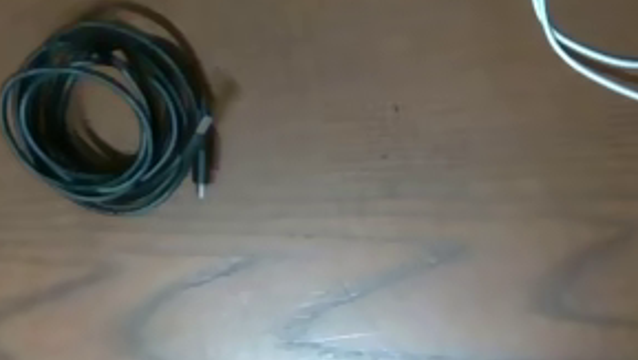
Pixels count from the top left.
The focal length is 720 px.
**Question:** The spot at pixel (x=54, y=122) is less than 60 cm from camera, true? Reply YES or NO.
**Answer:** YES

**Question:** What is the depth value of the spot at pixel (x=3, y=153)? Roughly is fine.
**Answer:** Approximately 41 cm.

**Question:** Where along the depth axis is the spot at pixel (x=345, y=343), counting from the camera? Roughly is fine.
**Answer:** 39 cm.

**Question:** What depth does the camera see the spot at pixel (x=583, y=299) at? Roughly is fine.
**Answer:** That's 37 cm.

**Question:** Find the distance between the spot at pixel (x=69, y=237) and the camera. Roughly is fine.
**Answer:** 41 cm from the camera.

